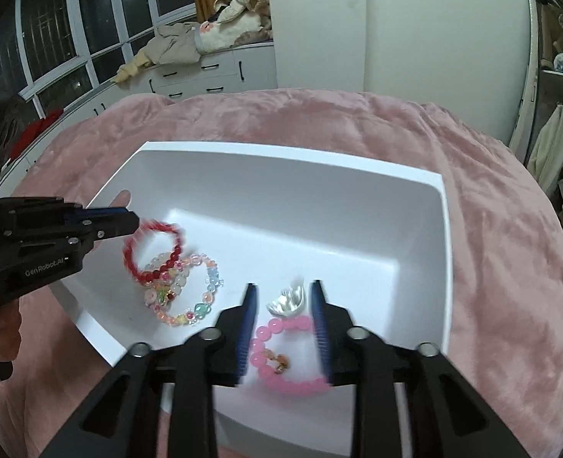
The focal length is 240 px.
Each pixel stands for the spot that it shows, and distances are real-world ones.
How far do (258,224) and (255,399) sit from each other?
0.539 feet

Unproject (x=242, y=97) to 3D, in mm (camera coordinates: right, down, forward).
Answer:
(-88, -299, 472)

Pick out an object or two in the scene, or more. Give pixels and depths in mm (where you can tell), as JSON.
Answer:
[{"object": "red bead bracelet", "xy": [153, 251]}, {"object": "pink blanket", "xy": [496, 211]}, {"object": "white box", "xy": [444, 242], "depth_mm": 107}, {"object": "small orange charm", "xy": [281, 361], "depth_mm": 168}, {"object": "multicolor bead bracelet", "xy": [193, 291]}]

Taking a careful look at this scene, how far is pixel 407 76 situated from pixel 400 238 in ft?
3.23

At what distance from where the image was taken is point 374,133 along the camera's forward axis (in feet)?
1.03

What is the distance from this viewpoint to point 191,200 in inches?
9.91

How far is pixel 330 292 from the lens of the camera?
0.20 meters

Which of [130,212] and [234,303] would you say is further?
[234,303]

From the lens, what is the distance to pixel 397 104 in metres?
0.38

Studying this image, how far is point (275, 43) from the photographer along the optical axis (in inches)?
30.18

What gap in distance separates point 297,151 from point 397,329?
0.16m

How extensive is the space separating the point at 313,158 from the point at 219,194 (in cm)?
10.7

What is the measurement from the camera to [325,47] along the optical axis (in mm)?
731

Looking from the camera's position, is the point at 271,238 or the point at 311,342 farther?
the point at 271,238

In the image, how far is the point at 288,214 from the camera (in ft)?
0.69

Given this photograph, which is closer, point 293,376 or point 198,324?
point 293,376

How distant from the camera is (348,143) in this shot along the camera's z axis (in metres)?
0.30

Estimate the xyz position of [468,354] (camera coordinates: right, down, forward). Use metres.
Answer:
(0.156, 0.106, 0.129)
